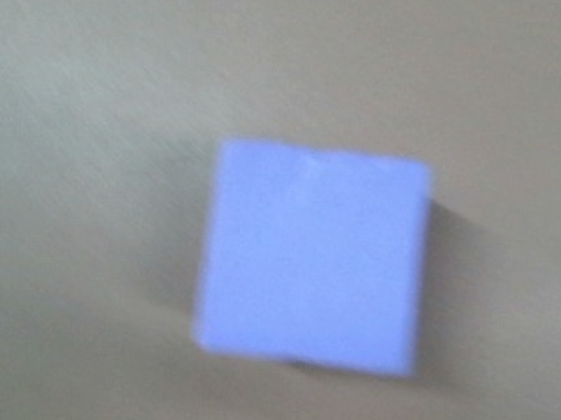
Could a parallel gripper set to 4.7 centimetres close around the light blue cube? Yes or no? no
